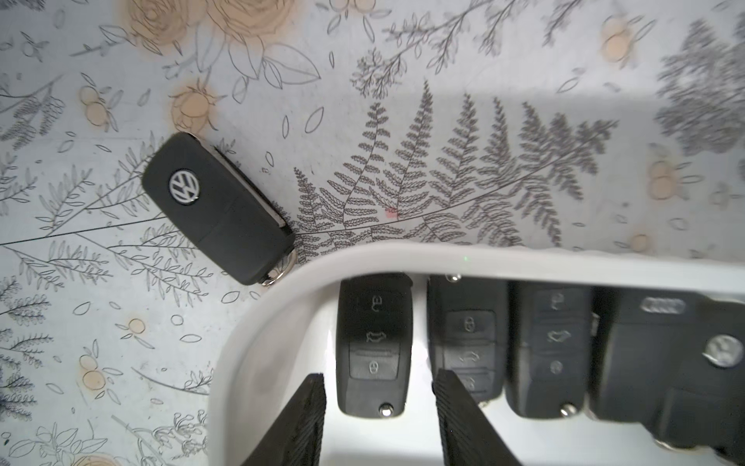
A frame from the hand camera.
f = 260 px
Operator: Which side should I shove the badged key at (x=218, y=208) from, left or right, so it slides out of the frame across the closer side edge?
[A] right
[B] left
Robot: A
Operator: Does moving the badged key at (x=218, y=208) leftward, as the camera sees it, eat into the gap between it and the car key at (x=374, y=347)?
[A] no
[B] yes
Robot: A
